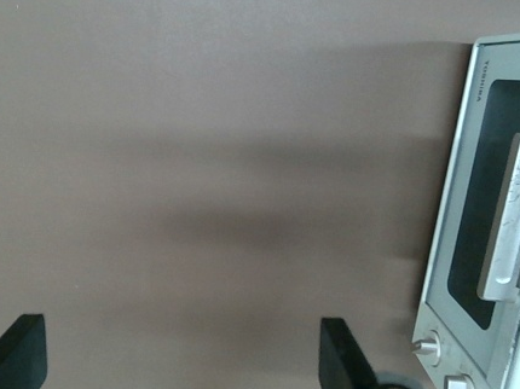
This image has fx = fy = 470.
Q1. Tell me if the knob near (x=423, y=346) is further right than the fingers.
A) Yes B) No
A1. A) Yes

Q2. How far forward, along the gripper's axis, is the knob near (x=423, y=346) from the tips of the jaws?
A) 107.7 cm B) 31.6 cm C) 58.4 cm D) 198.8 cm
A2. B) 31.6 cm

Q3. In the picture from the camera on the wrist, what's the up/down difference between the knob near (x=423, y=346) and the gripper's direction line?
A) 18.9 cm down B) 18.9 cm up
A3. A) 18.9 cm down

